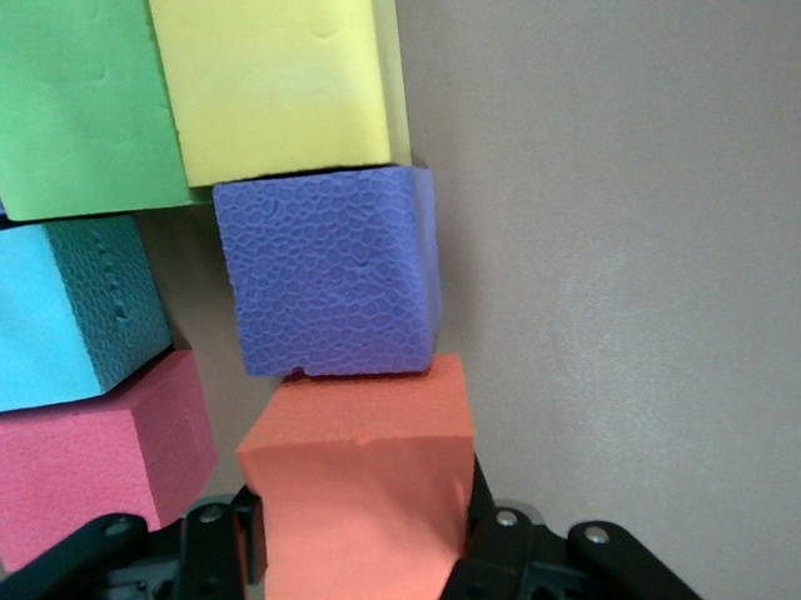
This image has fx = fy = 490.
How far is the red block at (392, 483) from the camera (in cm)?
11.9
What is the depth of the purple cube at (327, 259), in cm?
14.2
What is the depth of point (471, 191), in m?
0.186
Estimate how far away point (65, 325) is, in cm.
15.1
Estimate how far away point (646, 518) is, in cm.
21.4
